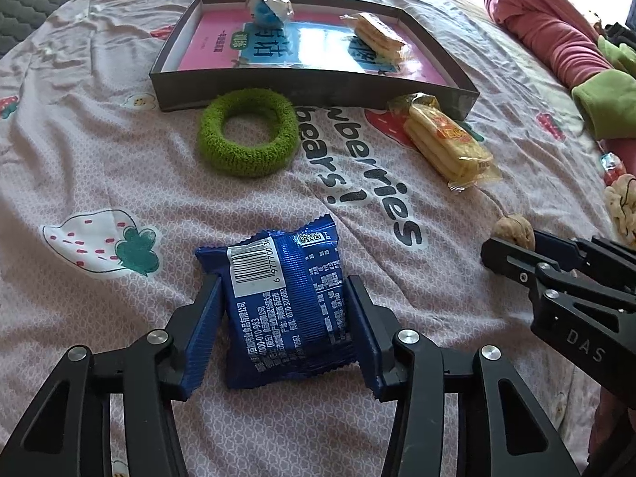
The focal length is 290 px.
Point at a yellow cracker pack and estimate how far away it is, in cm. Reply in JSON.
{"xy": [445, 143], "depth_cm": 17.4}
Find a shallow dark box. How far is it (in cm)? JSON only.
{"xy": [313, 93], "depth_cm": 22.1}
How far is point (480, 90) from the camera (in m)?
0.288
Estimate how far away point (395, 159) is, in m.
0.196
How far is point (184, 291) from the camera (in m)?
0.130
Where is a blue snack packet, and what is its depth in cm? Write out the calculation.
Location: (288, 307)
Edge pixels: (227, 317), (343, 289)
Size in pixels = √((343 - 227)² + (317 - 289)²) = 119 px
Actual size ≈ 5.0 cm
Distance from the camera = focal length × actual size / size in pixels = 290 × 5.0 / 119 = 12.2 cm
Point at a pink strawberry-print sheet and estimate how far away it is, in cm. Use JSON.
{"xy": [59, 168], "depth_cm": 16.3}
